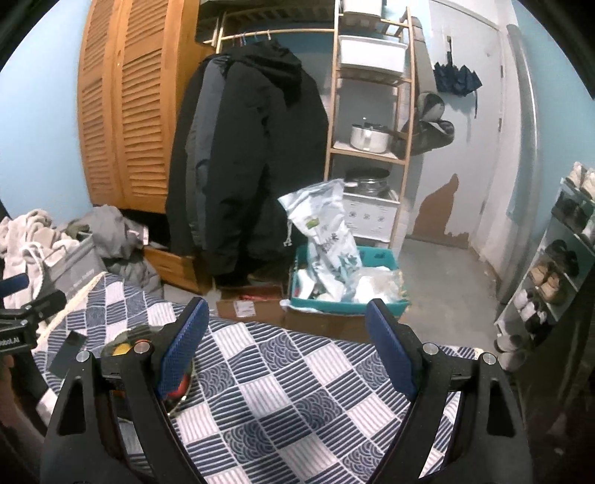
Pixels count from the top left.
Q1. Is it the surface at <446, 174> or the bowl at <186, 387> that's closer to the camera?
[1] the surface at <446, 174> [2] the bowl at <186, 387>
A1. [2]

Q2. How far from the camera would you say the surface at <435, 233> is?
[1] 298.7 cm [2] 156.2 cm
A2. [2]

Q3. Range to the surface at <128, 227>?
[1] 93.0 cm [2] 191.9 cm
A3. [1]

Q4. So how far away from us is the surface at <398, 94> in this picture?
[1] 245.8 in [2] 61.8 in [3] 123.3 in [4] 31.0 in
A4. [4]

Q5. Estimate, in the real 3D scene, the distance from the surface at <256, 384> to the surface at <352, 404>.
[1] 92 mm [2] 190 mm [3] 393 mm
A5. [2]

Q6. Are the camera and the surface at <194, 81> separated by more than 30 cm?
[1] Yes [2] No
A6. [1]

